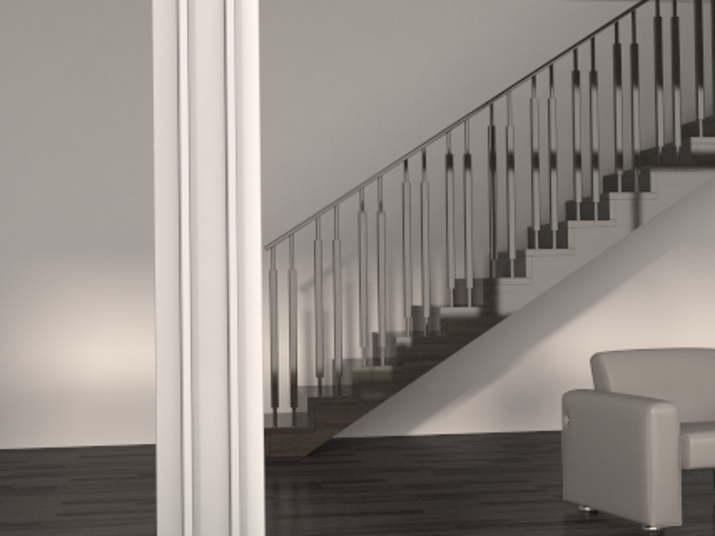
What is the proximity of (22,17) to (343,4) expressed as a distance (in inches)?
83.4

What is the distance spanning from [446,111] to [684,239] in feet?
6.31

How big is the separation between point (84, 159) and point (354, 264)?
6.31 ft

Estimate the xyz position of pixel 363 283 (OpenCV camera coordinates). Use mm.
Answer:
(38, 91, 9061)

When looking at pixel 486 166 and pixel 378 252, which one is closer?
pixel 378 252

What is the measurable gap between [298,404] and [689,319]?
9.49ft

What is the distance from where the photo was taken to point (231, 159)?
10.4 feet

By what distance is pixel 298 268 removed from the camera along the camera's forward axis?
10000mm

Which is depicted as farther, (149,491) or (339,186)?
(339,186)

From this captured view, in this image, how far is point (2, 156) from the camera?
9.74m

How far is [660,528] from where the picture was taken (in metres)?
6.07

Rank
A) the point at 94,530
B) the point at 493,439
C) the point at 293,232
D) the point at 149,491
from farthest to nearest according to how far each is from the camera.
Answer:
the point at 493,439, the point at 293,232, the point at 149,491, the point at 94,530

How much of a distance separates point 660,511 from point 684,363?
3.30ft

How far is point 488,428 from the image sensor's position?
10.2 m

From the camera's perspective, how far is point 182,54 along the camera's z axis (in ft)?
10.3

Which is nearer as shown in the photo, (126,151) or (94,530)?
(94,530)

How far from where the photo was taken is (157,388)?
10.7 feet

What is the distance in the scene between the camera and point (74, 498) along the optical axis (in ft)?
24.2

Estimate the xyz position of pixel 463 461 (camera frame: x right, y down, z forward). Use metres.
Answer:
(0.61, 1.12, 8.55)

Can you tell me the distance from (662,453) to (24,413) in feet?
16.6

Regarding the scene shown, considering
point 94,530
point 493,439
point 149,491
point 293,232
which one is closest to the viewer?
point 94,530

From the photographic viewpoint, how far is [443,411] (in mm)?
10123

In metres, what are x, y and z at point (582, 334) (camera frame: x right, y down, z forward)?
(1.57, 0.47, 10.27)
